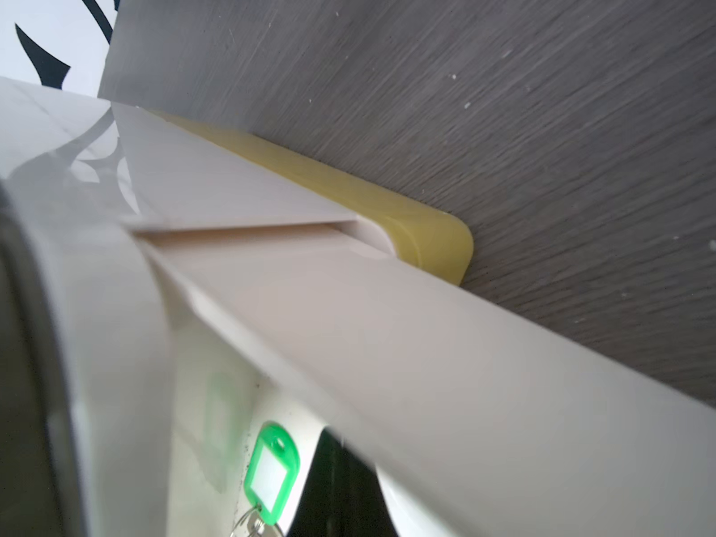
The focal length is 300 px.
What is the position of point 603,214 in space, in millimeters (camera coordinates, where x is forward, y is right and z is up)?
(114, 91, 19)

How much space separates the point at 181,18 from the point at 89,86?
0.281 metres

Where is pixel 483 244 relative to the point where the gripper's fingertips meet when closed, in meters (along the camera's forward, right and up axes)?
(0.046, 0.060, 0.062)

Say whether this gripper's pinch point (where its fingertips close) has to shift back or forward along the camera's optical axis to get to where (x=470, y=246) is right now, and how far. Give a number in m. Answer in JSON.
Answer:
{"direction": "forward", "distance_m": 0.043}

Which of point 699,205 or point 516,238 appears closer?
point 699,205

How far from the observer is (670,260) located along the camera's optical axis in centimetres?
10.6

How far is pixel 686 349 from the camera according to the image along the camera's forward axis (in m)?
0.106

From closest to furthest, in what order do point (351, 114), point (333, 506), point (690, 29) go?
point (333, 506) → point (690, 29) → point (351, 114)

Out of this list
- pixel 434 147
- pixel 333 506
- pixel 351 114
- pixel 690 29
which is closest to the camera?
pixel 333 506

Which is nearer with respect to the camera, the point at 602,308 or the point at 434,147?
the point at 602,308

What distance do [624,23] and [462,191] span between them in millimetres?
71

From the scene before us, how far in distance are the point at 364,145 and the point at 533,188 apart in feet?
0.294

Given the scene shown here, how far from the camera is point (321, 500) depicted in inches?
2.70

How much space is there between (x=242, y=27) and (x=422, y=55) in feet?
0.502

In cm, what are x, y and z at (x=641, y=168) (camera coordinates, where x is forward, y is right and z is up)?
(10.6, 9.8, 3.2)

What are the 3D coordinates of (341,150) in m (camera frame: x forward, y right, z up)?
(0.181, -0.010, 0.066)

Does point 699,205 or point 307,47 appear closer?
point 699,205

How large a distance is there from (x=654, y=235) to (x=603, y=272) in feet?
0.060

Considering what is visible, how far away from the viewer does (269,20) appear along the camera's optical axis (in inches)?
7.94

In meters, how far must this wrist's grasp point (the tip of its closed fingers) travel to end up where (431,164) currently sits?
0.119

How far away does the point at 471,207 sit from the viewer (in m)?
0.141

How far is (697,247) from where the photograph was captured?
101mm

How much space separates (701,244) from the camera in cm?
10.1

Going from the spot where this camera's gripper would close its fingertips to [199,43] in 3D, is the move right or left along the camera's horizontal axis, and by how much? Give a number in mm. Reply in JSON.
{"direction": "left", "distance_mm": 134}

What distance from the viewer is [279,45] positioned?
199 millimetres

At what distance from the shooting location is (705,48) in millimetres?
95
